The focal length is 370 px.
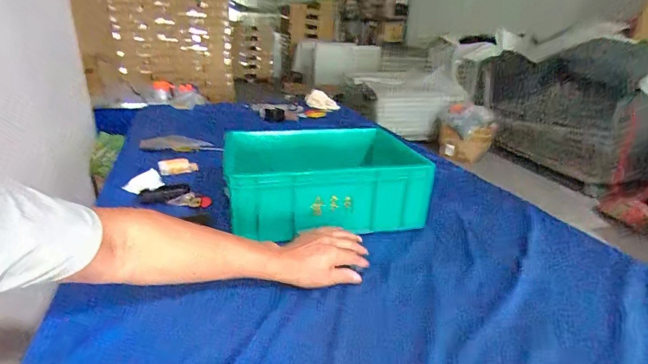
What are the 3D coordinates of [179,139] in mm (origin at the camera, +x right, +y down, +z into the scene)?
(-476, -139, 1224)

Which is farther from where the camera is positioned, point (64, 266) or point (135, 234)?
point (135, 234)

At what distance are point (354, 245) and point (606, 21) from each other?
2565 millimetres

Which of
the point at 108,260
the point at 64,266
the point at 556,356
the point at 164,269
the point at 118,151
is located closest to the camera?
the point at 64,266

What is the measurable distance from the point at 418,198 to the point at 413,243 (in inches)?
3.74

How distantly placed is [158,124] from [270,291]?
150.9 cm

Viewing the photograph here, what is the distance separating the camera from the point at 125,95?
82.22 inches

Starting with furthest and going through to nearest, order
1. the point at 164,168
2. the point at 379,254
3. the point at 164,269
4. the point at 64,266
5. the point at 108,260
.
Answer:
the point at 164,168
the point at 379,254
the point at 164,269
the point at 108,260
the point at 64,266

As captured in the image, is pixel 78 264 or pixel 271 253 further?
pixel 271 253

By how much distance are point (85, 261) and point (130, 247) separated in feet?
0.241

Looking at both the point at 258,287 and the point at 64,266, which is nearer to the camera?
the point at 64,266

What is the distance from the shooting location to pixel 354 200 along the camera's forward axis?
28.62 inches

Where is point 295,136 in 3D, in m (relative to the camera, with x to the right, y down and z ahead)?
(-0.076, -0.121, 1.000)

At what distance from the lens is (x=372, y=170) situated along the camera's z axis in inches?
27.55

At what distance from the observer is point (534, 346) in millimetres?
524

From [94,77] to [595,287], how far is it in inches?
96.82

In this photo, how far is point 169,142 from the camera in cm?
123.1

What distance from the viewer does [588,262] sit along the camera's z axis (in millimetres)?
642

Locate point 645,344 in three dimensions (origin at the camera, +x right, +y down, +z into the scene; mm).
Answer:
(434, 220, 503)

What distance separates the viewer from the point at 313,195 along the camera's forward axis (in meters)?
0.702

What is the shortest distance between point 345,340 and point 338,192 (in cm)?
26.6

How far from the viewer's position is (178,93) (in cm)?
198.8

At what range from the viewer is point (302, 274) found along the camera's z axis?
0.564 metres
